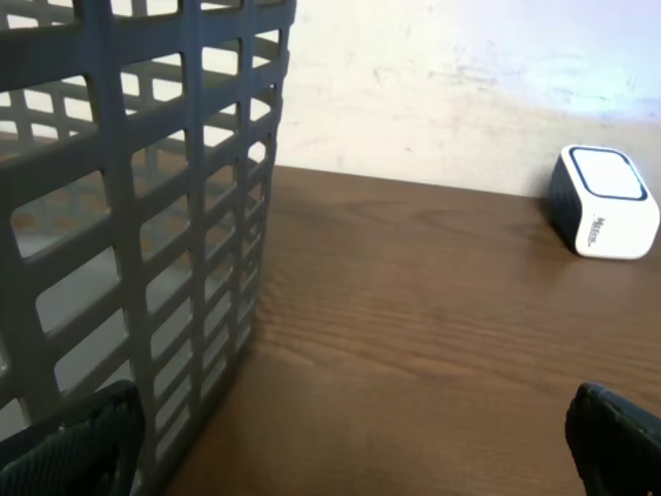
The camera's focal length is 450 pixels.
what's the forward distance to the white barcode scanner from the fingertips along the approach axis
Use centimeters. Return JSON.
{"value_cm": 35.8}
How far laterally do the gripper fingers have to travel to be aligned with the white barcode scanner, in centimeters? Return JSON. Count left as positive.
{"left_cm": -25.6}
